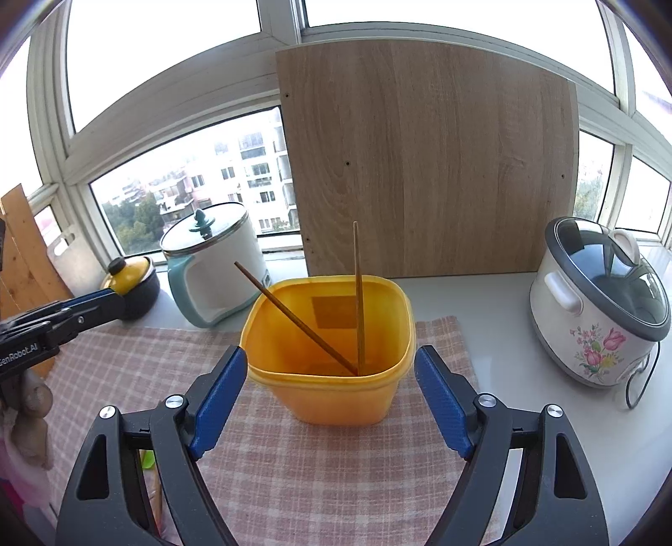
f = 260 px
Estimate, in the real 3D scene, the distance from point (238,152) to point (344,271). Answer in cm. Digits only.

33.2

Point (212,283) is how far from the camera in cm? Digits only.

37.7

does point (381,82) sit further than 20 cm away from the lens
True or false?

true

Tell which is farther away: point (297,223) or point (344,271).

point (297,223)

Say whether point (223,267) is located less than 16 cm from the camera that shot this. True or false?

false

the depth at point (303,143) in cm? Digits only.

35.3

